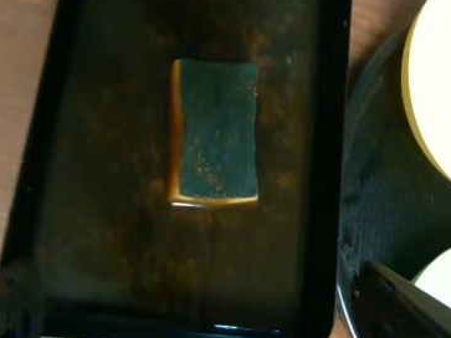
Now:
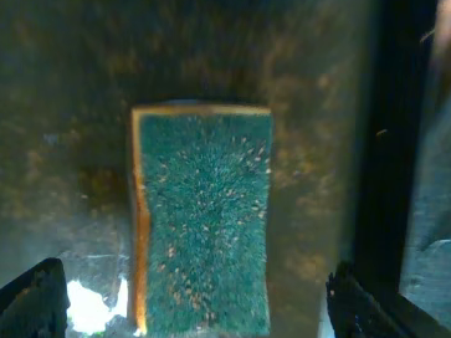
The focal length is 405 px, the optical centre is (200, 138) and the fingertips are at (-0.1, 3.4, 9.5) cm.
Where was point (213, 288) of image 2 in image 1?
[221, 170]
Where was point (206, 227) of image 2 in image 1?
[218, 128]
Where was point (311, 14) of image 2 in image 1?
[280, 23]
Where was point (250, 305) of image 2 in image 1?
[245, 177]
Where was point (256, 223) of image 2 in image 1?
[249, 127]
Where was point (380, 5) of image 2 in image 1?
[321, 19]
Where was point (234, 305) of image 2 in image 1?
[235, 179]
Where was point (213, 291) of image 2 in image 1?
[221, 172]
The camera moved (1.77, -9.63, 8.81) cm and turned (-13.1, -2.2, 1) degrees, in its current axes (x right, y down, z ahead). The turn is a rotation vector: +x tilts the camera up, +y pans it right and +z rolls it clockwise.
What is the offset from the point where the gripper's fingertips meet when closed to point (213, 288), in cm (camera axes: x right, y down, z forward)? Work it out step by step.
In image 1: (221, 170)
Lens distortion: small
Without the rotation = (221, 170) rotated by (13.1, 2.2, -1) degrees = (237, 76)
Disparity in y = 76 − 288 = -212 px
Pixels from centre = 76 − 138 = -62 px
Depth = (focal length × move down − pixels from centre × move ahead) ÷ disparity = (405 × (-9.63) − (-62) × 8.81) ÷ (-212) = (-3900.15 − (-546.22)) ÷ (-212) = -3353.93 ÷ (-212) = 15.8 cm
Right of the camera = (x − centre x) × depth ÷ focal length = (213 − 200) × 15.8 ÷ 405 = 0.5 cm
Down from the camera = (y − centre y) × depth ÷ focal length = (288 − 138) × 15.8 ÷ 405 = 5.9 cm
Offset = (right, down, depth) − fingertips = (0.5, 5.9, 15.8) − (-0.1, 3.4, 9.5) = (0.6, 2.5, 6.3) cm
Between the fingers? no
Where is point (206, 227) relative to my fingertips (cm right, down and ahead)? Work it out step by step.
In image 1: (218, 128)
Lens distortion: small
Without the rotation = (218, 128) rotated by (13.1, 2.2, -1) degrees = (234, 33)
Disparity in y = 33 − 227 = -194 px
Pixels from centre = 33 − 138 = -105 px
Depth = (focal length × move down − pixels from centre × move ahead) ÷ disparity = (405 × (-9.63) − (-105) × 8.81) ÷ (-194) = (-3900.15 − (-925.05)) ÷ (-194) = -2975.1 ÷ (-194) = 15.3 cm
Right of the camera = (x − centre x) × depth ÷ focal length = (206 − 200) × 15.3 ÷ 405 = 0.2 cm
Down from the camera = (y − centre y) × depth ÷ focal length = (227 − 138) × 15.3 ÷ 405 = 3.4 cm
Offset = (right, down, depth) − fingertips = (0.2, 3.4, 15.3) − (-0.1, 3.4, 9.5) = (0.3, 0.0, 5.8) cm
Between the fingers? no
